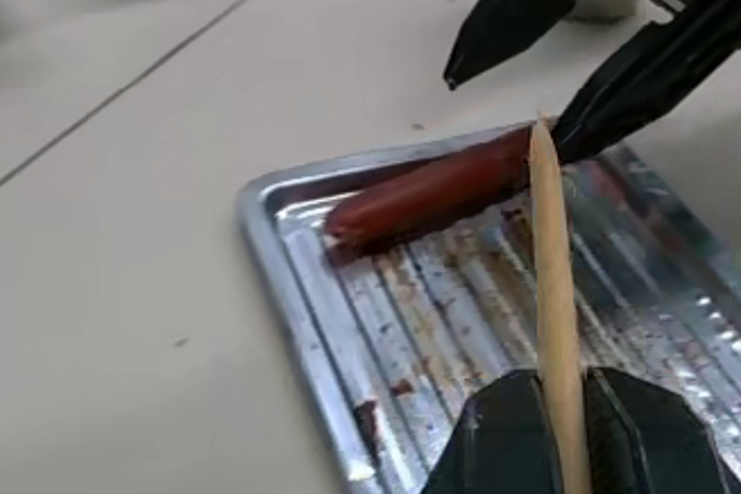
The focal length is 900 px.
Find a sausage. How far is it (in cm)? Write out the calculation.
Pixel: (467, 182)
Edges: (421, 164), (446, 225)
Size in pixels = sqrt((446 - 421)^2 + (225 - 164)^2) = 66 px
Actual size: about 2.0 cm
Distance from the camera = focal length * actual size / size in pixels = 900 * 2.0 / 66 = 27.3 cm
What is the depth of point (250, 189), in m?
0.28
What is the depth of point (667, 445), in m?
0.08
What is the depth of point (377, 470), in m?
0.22
